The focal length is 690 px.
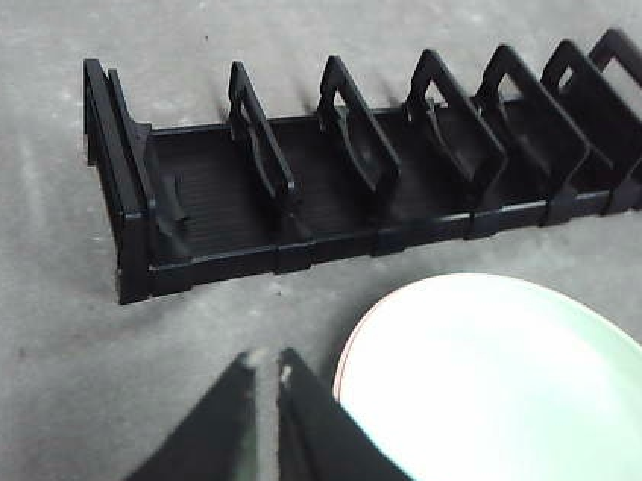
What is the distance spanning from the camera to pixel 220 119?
0.48 m

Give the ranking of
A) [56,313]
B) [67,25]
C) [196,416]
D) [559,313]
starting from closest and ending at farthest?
[196,416], [56,313], [559,313], [67,25]

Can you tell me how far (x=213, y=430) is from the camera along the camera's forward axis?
0.304ft

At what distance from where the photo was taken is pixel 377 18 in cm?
60.0

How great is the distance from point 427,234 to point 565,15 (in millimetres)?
353

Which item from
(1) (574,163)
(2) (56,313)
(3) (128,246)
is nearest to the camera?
(3) (128,246)

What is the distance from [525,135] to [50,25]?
0.36 metres

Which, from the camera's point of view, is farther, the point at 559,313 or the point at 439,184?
the point at 439,184

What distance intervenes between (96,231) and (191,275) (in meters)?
0.07

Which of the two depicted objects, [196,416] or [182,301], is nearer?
[196,416]

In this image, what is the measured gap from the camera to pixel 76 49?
0.49 meters

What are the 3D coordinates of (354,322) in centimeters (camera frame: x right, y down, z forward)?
(1.9, 4.8, 41.0)

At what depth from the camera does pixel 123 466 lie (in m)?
0.33

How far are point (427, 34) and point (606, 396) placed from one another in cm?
33.6

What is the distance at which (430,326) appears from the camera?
41.1cm

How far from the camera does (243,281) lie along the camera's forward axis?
40.6 cm

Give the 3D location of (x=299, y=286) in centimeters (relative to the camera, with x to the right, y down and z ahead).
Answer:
(-1.3, 2.7, 41.5)

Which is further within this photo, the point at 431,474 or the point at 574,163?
the point at 574,163

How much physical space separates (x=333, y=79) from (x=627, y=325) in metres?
0.25

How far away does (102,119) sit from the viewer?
1.150 feet

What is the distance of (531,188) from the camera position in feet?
1.61

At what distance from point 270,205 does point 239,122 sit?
0.217 ft

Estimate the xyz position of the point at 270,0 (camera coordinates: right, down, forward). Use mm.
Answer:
(-42, -205, 578)
